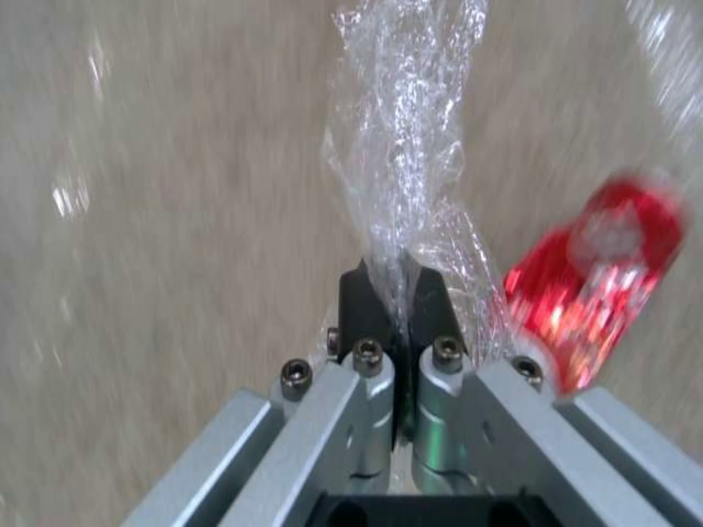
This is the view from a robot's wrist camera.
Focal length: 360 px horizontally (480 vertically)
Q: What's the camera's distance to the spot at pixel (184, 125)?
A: 32.9 centimeters
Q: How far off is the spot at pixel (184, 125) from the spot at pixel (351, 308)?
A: 28.7 centimeters
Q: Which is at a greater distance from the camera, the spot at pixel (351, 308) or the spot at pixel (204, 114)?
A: The spot at pixel (204, 114)
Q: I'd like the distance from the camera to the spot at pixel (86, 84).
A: 35.6 centimeters
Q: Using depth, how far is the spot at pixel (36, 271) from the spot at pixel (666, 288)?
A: 49.5 centimeters
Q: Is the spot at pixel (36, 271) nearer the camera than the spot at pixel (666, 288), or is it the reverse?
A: The spot at pixel (666, 288)
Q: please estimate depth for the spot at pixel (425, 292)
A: 11.7 centimeters
